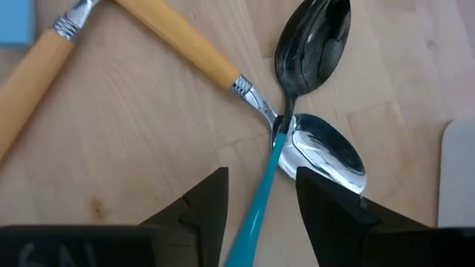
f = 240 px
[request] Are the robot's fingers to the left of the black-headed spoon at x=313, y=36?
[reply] Yes
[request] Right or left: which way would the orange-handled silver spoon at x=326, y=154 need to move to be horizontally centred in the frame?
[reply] left
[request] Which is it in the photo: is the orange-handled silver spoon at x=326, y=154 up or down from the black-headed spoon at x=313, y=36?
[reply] down
